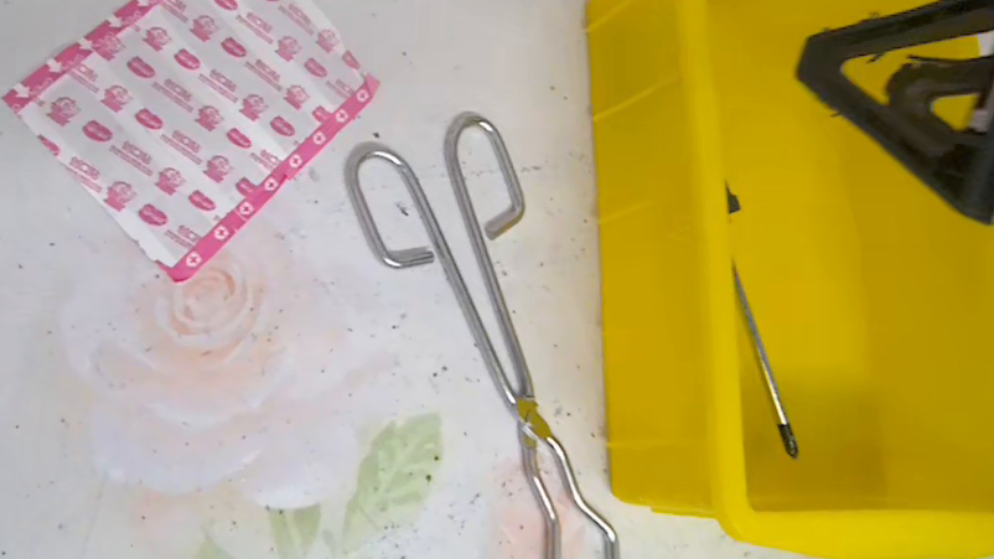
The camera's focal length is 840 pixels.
| the pink patterned packet @ (x=210, y=86) grasp width | 11.5 cm |
